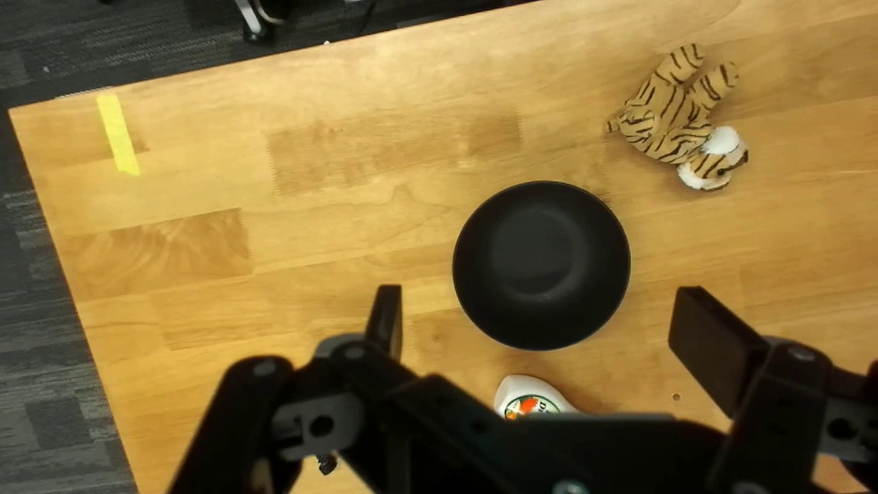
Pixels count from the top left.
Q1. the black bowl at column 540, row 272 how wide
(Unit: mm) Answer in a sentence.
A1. Width-wise, the black bowl at column 540, row 272 comes in at 173 mm.

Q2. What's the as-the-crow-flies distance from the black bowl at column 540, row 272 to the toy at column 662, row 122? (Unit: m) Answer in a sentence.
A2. Taking depth into account, the black bowl at column 540, row 272 and the toy at column 662, row 122 are 0.193 m apart.

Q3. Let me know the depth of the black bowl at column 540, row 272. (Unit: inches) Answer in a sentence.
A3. The distance between the lens and the black bowl at column 540, row 272 is 21.8 in.

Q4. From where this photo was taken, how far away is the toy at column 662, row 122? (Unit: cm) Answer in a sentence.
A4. The toy at column 662, row 122 sits 46.2 cm from the camera.

